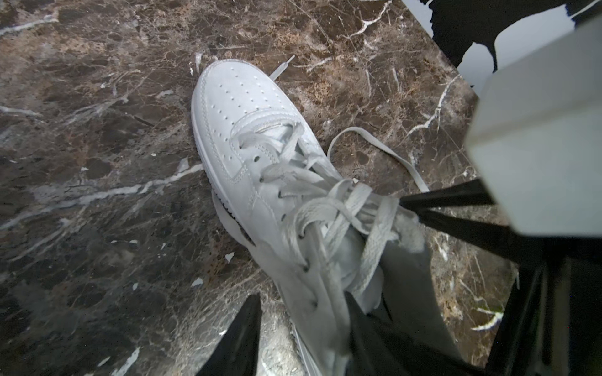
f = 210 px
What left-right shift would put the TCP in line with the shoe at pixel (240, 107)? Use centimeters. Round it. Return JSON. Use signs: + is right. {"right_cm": -4}
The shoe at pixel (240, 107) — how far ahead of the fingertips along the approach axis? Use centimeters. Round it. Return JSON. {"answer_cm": 11}
